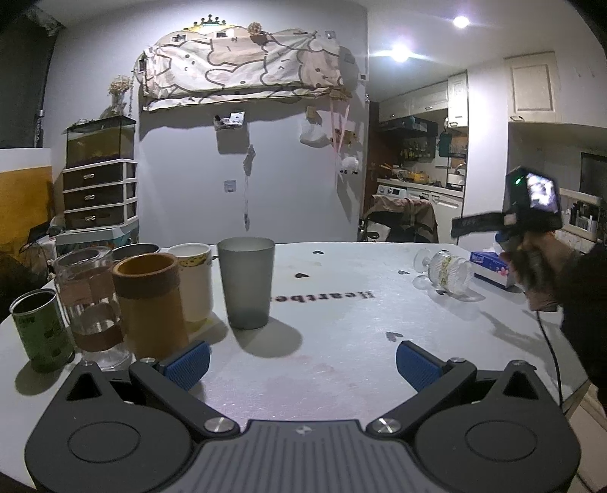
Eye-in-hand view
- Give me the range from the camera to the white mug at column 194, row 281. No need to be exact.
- About 35 cm.
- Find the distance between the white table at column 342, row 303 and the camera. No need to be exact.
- Maybe 46 cm.
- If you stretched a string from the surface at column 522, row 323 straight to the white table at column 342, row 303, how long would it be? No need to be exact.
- They're about 34 cm apart.
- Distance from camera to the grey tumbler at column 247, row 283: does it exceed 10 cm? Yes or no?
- yes
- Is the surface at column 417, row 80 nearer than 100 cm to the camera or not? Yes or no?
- no
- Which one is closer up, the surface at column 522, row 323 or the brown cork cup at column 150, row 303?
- It's the brown cork cup at column 150, row 303.
